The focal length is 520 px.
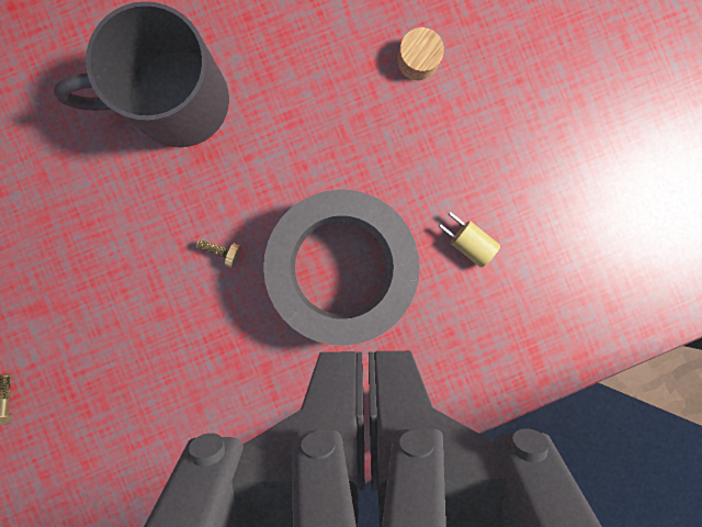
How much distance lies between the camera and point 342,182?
42.9 centimetres

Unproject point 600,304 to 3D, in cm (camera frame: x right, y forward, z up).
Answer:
(21.0, 43.5, -3.5)

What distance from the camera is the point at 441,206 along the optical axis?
432 millimetres

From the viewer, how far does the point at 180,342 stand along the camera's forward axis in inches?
16.63

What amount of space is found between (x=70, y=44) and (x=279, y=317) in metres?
0.281

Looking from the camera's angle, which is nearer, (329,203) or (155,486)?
(329,203)

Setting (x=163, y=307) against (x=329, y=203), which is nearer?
(x=329, y=203)

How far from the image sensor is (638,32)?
1.444ft

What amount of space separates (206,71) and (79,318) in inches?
8.82

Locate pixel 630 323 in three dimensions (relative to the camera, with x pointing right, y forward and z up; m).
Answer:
(0.235, 0.436, -0.050)

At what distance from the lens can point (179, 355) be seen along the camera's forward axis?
0.422 metres

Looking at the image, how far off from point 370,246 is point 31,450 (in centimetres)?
31.9

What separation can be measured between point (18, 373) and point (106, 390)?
0.236 ft

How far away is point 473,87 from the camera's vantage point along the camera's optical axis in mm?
434

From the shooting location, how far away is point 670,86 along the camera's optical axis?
440 mm

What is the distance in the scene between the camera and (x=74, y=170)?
42.2cm
